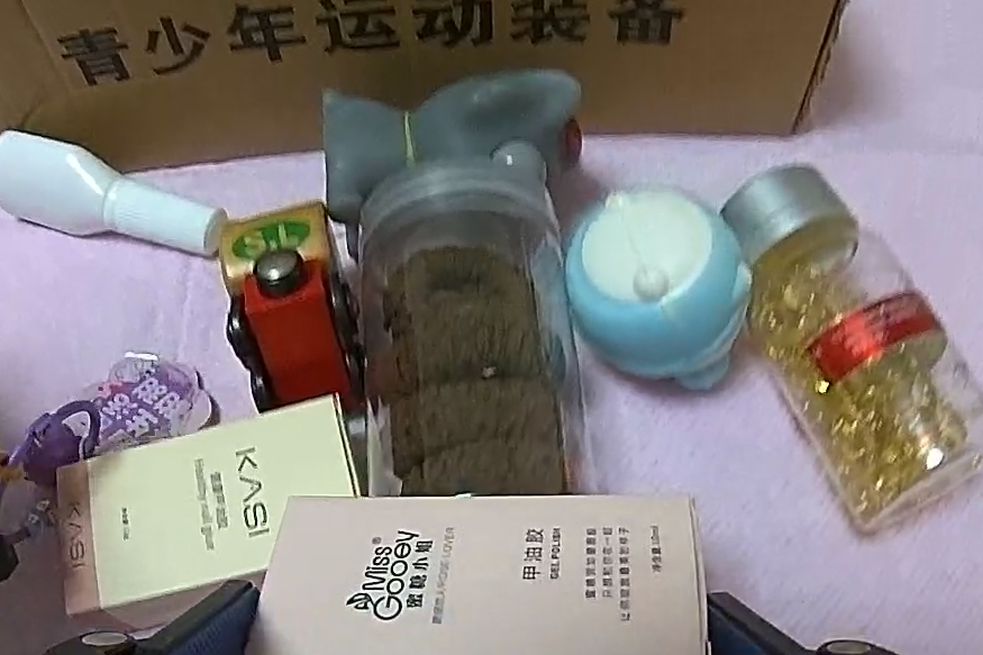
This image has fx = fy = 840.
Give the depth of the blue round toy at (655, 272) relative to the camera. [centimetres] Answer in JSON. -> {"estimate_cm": 18.5}
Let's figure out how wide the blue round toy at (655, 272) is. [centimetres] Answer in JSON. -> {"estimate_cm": 4.4}
